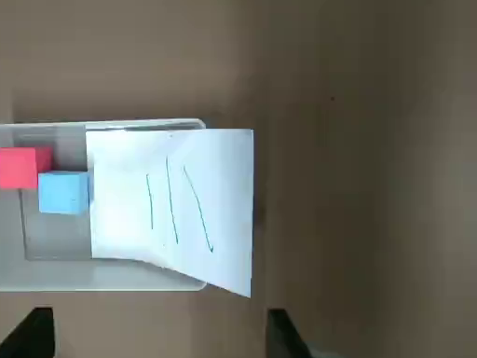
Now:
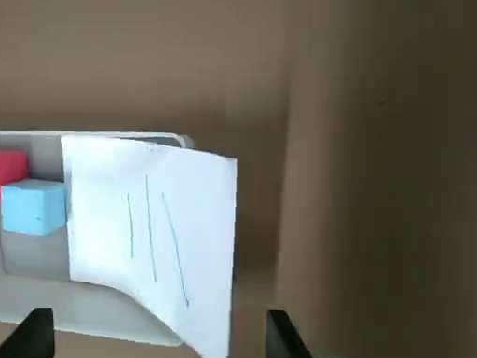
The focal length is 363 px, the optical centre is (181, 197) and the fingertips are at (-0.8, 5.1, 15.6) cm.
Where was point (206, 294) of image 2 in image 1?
[229, 240]
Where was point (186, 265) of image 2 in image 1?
[210, 219]
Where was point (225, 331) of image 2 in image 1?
[248, 267]
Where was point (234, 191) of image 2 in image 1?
[251, 158]
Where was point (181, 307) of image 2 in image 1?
[204, 255]
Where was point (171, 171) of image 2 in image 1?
[193, 150]
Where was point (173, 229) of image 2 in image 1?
[197, 196]
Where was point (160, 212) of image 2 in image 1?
[183, 184]
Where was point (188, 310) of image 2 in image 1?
[210, 255]
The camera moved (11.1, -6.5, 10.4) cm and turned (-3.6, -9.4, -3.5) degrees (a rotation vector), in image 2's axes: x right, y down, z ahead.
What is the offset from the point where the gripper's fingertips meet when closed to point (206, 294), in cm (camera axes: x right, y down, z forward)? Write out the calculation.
Same point in image 1: (229, 240)
Lens distortion: small
With the camera's turn undone = (229, 240) rotated by (3.6, 9.4, 3.5) degrees = (289, 223)
Shift in x = 289 - 206 = 83 px
Pixels from centre = 289 - 181 = 108 px
Depth = (focal length * move right - pixels from centre * move ahead) / shift = (363 * 11.1 - 108 * 10.4) / 83 = (4029.3 - 1123.2) / 83 = 2906.1 / 83 = 35.0 cm
Right of the camera = (x - centre x) * depth / focal length = (206 - 181) * 35.0 / 363 = 2.4 cm
Down from the camera = (y - centre y) * depth / focal length = (294 - 197) * 35.0 / 363 = 9.4 cm
Offset = (right, down, depth) - fingertips = (2.4, 9.4, 35.0) - (-0.8, 5.1, 15.6) = (3.2, 4.3, 19.4) cm
Between the fingers? no
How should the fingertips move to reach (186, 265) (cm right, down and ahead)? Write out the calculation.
Same point in image 1: (210, 219)
Lens distortion: small
With the camera's turn undone = (210, 219) rotated by (3.6, 9.4, 3.5) degrees = (270, 200)
Shift in x = 270 - 186 = 84 px
Pixels from centre = 270 - 181 = 89 px
Depth = (focal length * move right - pixels from centre * move ahead) / shift = (363 * 11.1 - 89 * 10.4) / 84 = (4029.3 - 925.6) / 84 = 3103.7 / 84 = 36.9 cm
Right of the camera = (x - centre x) * depth / focal length = (186 - 181) * 36.9 / 363 = 0.5 cm
Down from the camera = (y - centre y) * depth / focal length = (265 - 197) * 36.9 / 363 = 6.9 cm
Offset = (right, down, depth) - fingertips = (0.5, 6.9, 36.9) - (-0.8, 5.1, 15.6) = (1.3, 1.8, 21.3) cm
Between the fingers? no
